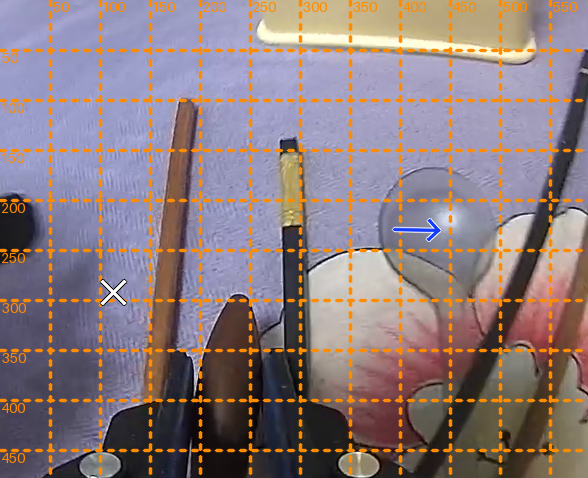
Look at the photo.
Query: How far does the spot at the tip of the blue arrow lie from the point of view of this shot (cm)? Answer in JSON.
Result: {"estimate_cm": 15.1}
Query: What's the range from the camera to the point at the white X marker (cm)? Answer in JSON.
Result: {"estimate_cm": 16.3}
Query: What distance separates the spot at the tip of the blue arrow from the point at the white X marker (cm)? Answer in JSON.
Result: {"estimate_cm": 10.4}
